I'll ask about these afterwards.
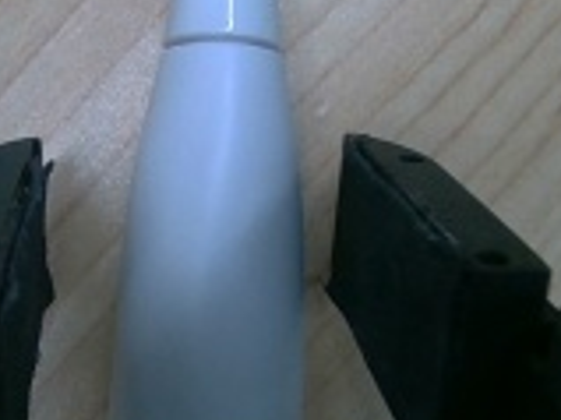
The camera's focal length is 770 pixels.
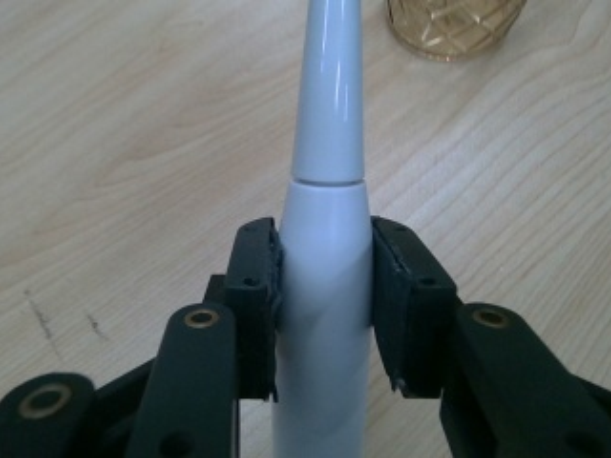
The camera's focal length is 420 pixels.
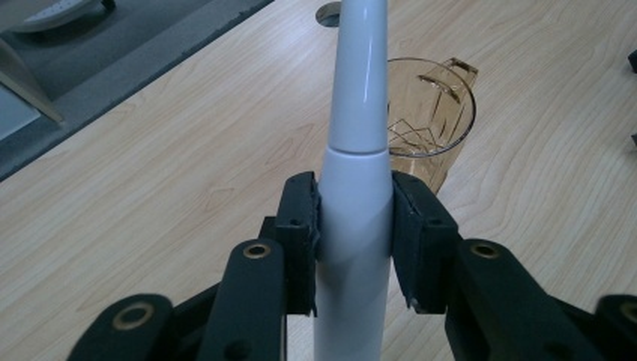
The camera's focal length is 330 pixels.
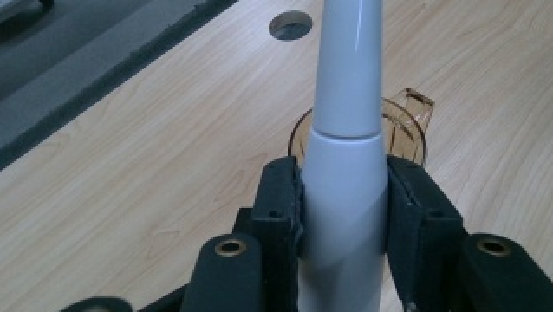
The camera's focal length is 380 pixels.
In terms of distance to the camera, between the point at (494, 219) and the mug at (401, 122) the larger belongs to the point at (494, 219).
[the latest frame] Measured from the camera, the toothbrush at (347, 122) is 8.4 centimetres away.
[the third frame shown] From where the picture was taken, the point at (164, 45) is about 134.2 centimetres away.
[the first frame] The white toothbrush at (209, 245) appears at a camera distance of 9.6 centimetres.
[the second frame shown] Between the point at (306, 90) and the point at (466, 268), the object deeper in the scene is the point at (466, 268).
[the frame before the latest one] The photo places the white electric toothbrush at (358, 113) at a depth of 8.3 centimetres.
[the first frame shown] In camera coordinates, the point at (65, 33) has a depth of 11.4 centimetres.
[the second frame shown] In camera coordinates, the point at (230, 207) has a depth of 21.0 centimetres.
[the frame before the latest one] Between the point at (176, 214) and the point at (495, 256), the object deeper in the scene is the point at (176, 214).
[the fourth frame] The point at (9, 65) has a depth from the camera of 146.8 centimetres.
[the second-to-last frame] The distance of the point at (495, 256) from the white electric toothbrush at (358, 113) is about 4.5 centimetres.
